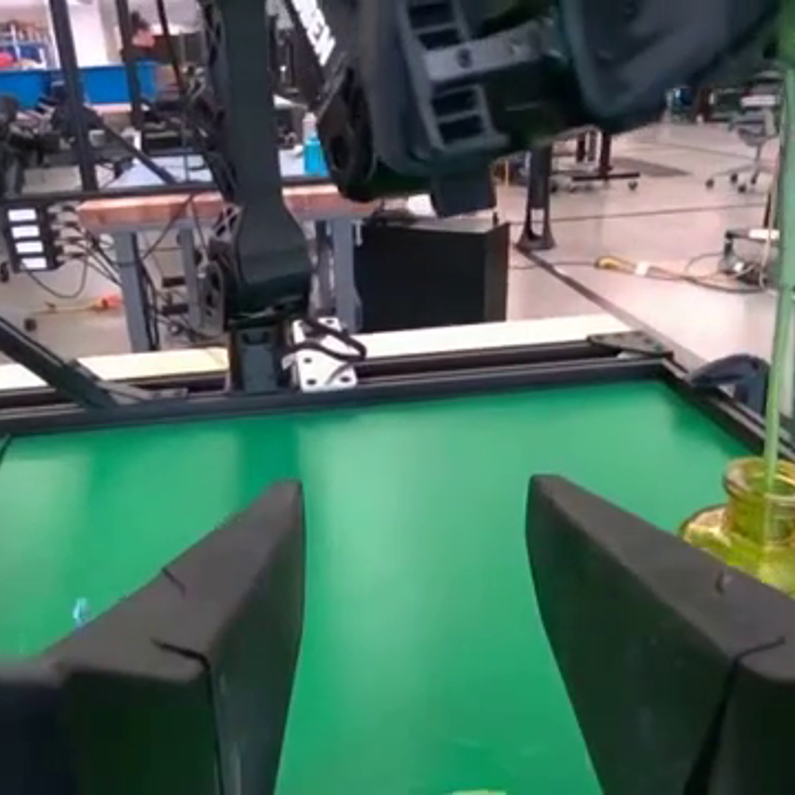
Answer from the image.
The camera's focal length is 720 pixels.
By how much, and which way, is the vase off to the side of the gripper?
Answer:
5.9 in to the right to line up with the vase.
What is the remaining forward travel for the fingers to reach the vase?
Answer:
About 5.4 in, forward only.
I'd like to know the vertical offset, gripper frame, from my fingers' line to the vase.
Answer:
Around 3.4 in down, I think.
